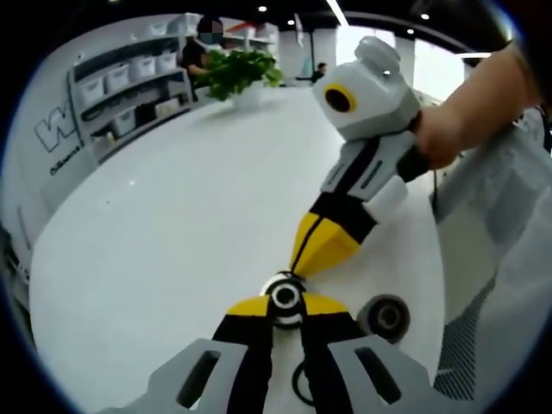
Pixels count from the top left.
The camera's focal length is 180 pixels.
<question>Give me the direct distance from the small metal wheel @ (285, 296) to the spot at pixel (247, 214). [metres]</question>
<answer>0.118 metres</answer>
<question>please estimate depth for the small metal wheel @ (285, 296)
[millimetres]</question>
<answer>123 millimetres</answer>
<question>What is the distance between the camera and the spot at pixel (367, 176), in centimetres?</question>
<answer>11.5 centimetres</answer>
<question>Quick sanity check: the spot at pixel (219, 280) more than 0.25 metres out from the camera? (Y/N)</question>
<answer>N</answer>
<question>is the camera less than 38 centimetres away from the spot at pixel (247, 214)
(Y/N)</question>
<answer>Y</answer>
